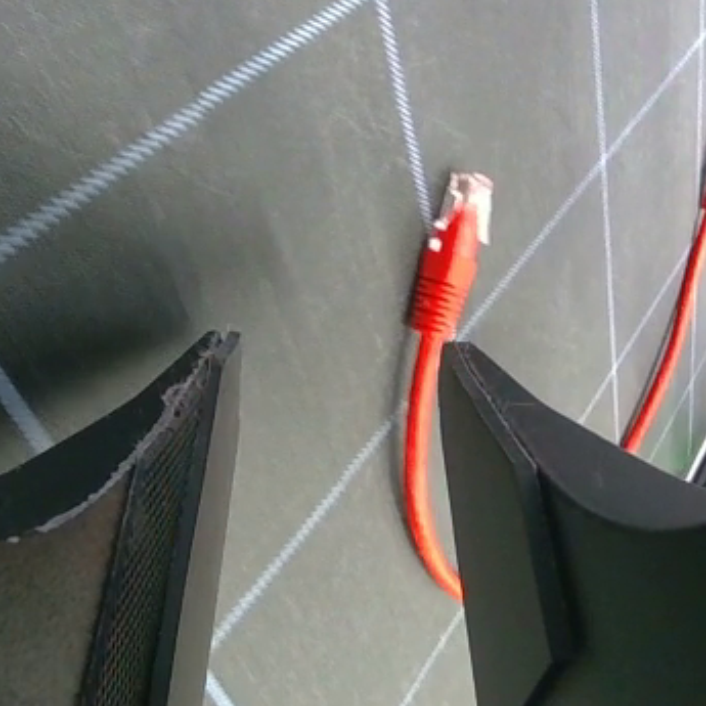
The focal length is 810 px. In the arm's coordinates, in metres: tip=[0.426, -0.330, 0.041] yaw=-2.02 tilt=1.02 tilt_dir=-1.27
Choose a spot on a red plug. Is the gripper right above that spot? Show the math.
Red plug: at (447, 271)
Spot straight below the gripper: (244, 324)
Gap right in the image ≈ 0.064 m
Gap up in the image ≈ -0.001 m
Image right, in the arm's axes = (cos(yaw), sin(yaw)) = (cos(-2.02), sin(-2.02)) = (-0.434, -0.901)
Image up, in the arm's axes = (-sin(yaw), cos(yaw)) = (0.901, -0.434)
Move = gap right * image right + gap up * image up = 0.064 * (-0.434, -0.901) + (-0.001) * (0.901, -0.434) = (-0.029, -0.057) m
New position = tip + move = (0.426, -0.330) + (-0.029, -0.057) = (0.397, -0.387) m
Length of the move = sqrt((-0.029)^2 + (-0.057)^2) = 0.064 m
Lined up (within 0.02 m)? 0.064 >= 0.02, so no
